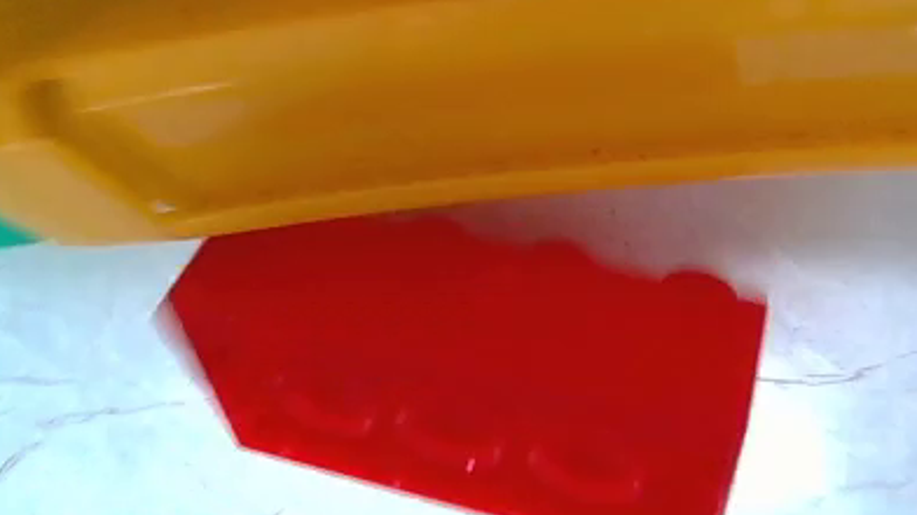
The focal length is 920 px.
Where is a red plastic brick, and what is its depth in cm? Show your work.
Pixel: (541, 387)
Edge pixels: (174, 290), (743, 433)
Span in pixels = √((743 − 174)² + (433 − 290)²) = 587 px
True span ≈ 7.2 cm
Distance from the camera = focal length × true span / span in pixels = 920 × 7.2 / 587 = 11.3 cm
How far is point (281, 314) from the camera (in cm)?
11.3
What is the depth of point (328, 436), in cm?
11.3
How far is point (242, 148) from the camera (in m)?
0.09
